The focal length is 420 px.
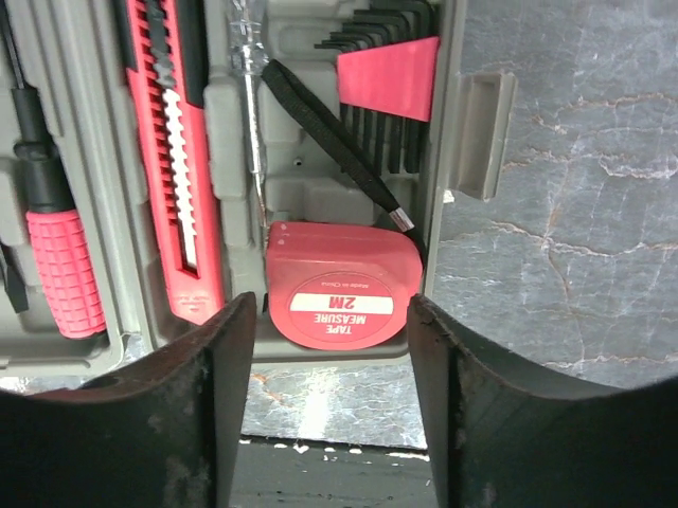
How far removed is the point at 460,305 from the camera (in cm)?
20.8

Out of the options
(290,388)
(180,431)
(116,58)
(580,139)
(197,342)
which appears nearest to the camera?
(180,431)

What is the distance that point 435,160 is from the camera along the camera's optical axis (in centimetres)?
15.6

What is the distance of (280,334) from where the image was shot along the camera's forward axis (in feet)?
0.606

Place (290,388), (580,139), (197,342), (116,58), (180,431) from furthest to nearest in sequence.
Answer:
(290,388) > (580,139) > (116,58) > (197,342) > (180,431)

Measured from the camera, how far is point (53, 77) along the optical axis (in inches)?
5.23

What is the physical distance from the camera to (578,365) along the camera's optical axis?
0.757 feet

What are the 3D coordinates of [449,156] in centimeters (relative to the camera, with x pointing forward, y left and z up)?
(15.2, -4.1, 3.6)

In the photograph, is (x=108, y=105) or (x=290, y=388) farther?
(x=290, y=388)

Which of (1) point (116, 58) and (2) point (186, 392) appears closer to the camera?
(2) point (186, 392)

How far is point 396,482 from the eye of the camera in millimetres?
253

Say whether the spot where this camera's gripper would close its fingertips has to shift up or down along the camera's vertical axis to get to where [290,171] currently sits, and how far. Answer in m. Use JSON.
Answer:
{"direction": "up", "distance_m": 0.050}

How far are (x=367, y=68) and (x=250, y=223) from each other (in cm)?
7.4

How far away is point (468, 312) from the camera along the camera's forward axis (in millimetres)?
210

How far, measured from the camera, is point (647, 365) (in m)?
0.235

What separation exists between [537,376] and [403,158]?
0.105m

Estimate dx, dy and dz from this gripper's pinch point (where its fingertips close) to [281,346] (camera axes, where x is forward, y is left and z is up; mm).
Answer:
(34, 23, -23)

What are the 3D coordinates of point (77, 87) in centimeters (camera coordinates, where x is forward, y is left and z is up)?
(13.5, 8.5, 5.5)

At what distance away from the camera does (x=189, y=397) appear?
3.13 inches

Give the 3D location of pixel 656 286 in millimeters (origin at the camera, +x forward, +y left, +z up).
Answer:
(214, -166, -16)

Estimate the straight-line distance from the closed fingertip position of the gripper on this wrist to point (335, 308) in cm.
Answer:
1.3

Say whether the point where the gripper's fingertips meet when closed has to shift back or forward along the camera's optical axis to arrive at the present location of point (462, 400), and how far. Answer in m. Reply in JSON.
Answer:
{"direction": "back", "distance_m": 0.062}

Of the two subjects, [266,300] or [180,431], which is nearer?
[180,431]

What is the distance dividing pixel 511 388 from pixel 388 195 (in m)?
0.103

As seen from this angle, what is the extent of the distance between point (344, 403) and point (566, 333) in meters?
0.125

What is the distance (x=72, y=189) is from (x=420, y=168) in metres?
0.129

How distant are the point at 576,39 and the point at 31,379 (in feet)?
0.952
